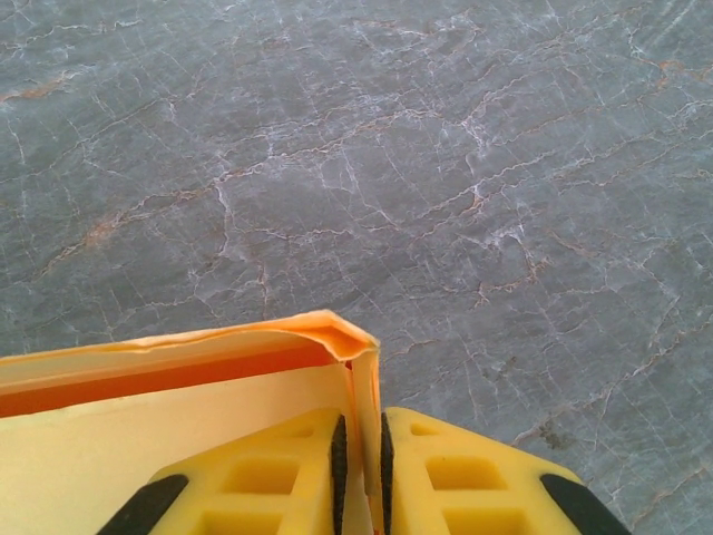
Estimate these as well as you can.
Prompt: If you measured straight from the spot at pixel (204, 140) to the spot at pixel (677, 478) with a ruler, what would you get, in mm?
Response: 286 millimetres

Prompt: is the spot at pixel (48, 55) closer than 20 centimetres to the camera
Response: Nope

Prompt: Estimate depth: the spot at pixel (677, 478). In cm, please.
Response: 19.5 centimetres

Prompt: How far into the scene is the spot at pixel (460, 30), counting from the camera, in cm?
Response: 28.6 centimetres

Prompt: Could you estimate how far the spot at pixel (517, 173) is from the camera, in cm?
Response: 24.8 centimetres

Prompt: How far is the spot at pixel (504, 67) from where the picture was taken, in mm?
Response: 277 millimetres

